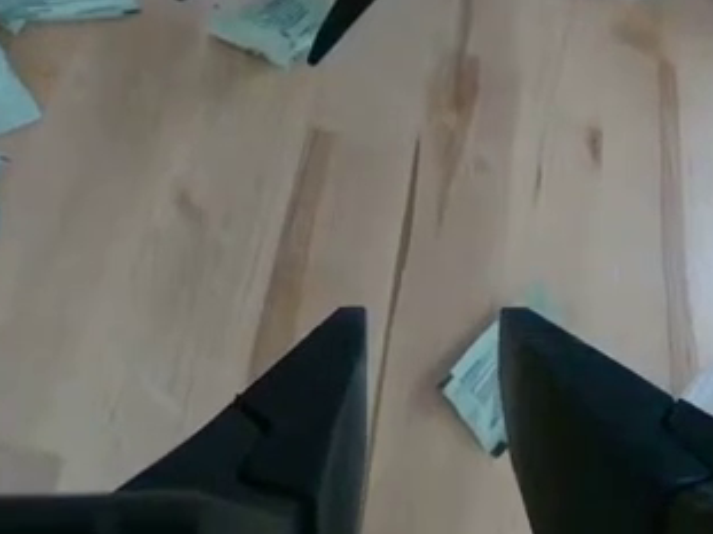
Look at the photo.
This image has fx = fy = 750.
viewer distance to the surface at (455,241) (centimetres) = 28.4
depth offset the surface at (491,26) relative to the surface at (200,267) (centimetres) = 8.7
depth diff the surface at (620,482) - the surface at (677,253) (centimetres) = -25.5
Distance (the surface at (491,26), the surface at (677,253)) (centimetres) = 13.1
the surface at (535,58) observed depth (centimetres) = 33.7
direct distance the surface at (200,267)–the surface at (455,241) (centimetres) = 9.7
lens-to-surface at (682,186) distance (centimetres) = 33.9
